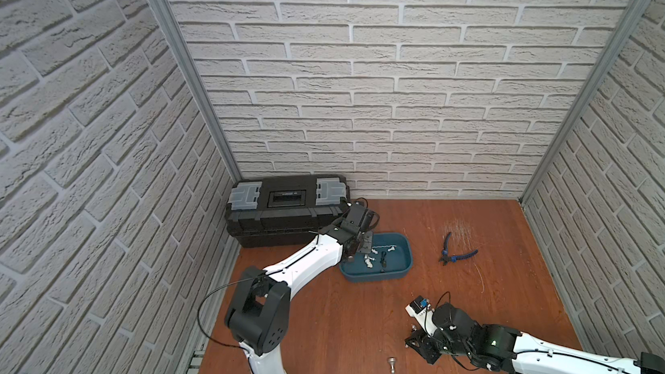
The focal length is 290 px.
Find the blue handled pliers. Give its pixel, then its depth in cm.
(445, 258), 103.2 cm
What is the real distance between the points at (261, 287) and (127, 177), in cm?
42.8
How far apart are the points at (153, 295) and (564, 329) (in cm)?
115.9
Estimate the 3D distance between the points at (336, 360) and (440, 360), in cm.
30.2
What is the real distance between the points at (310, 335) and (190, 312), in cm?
38.1
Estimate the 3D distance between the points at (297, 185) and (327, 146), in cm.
19.0
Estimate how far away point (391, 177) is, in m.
1.196
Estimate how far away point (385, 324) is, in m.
0.891
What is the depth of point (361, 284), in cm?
98.1
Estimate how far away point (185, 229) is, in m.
0.860
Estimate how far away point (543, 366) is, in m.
0.515
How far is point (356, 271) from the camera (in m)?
1.002
